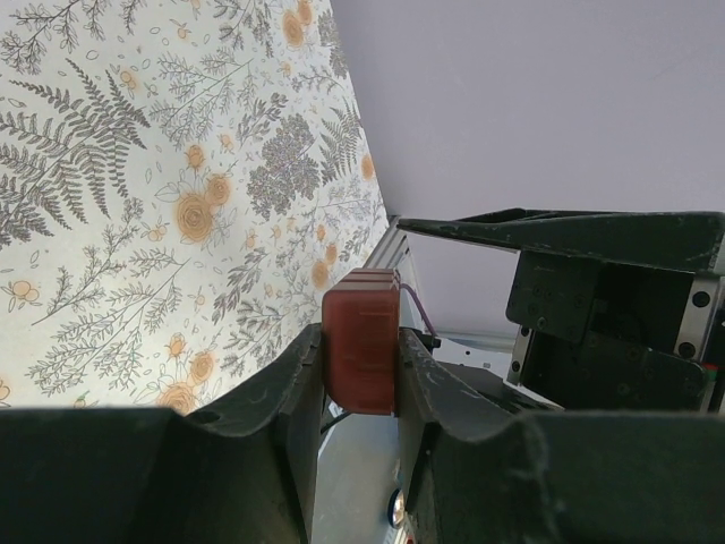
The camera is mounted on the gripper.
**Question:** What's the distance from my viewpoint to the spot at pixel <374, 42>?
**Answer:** Approximately 65.5 centimetres.

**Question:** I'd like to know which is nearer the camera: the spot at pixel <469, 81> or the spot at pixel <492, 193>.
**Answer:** The spot at pixel <469, 81>.

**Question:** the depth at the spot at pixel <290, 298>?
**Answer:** Approximately 54.4 centimetres.

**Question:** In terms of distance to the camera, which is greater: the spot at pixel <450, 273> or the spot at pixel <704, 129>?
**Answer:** The spot at pixel <450, 273>.

